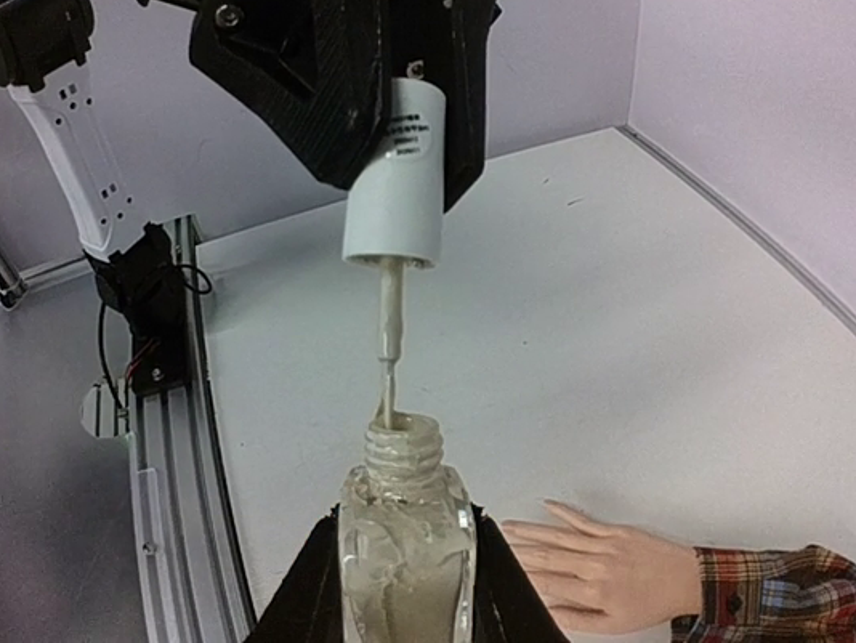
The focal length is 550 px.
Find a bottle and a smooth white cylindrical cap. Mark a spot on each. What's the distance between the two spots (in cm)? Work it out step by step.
Bottle: pixel (407, 529), depth: about 7.5 cm
Smooth white cylindrical cap: pixel (396, 201), depth: about 8.6 cm
Offset across the image: about 4.9 cm
Depth offset = 8.6 - 7.5 = 1.1 cm
Straight-line distance = sqrt(offset across the image^2 + depth offset^2) = sqrt(4.9^2 + 1.1^2) = 5.0 cm
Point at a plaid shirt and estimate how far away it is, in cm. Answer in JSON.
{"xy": [810, 594], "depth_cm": 29.1}
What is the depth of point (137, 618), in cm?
36.4
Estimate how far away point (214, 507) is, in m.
0.444
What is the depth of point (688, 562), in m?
0.335
